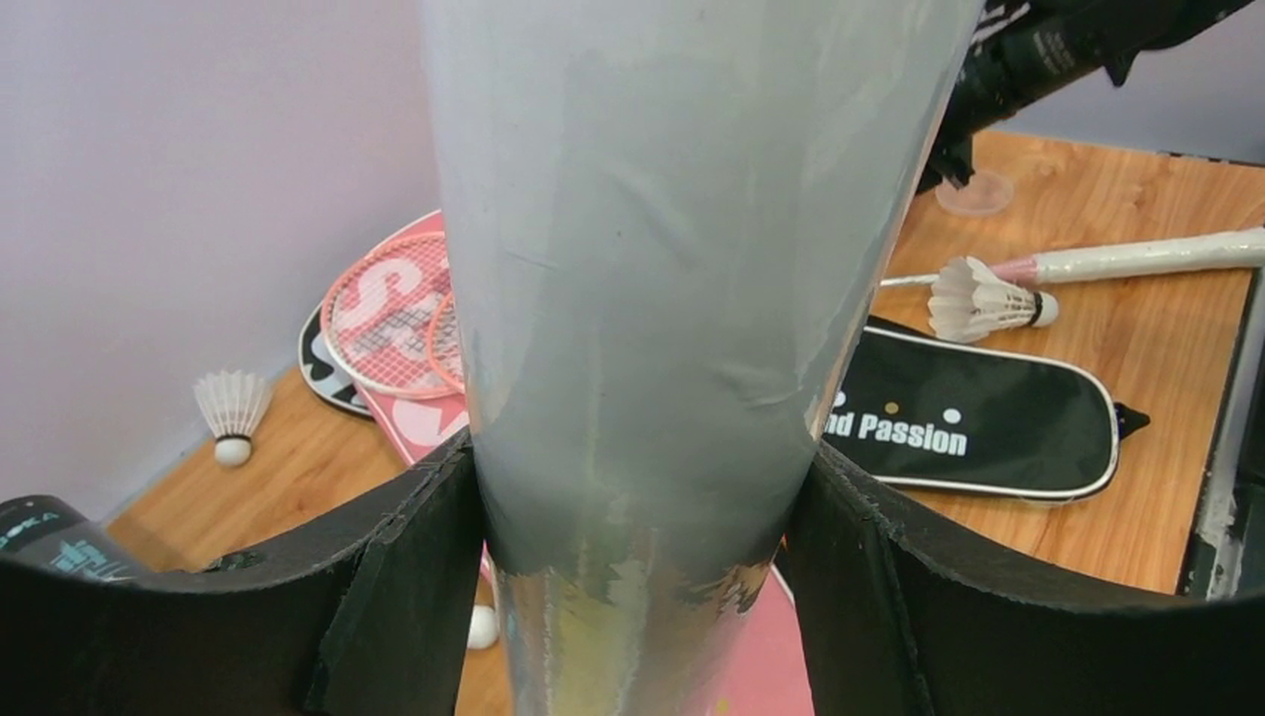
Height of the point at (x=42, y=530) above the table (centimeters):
9
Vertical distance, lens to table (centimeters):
40
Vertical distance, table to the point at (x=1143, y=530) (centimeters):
0
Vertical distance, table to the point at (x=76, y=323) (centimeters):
14
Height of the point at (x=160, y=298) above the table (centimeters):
12
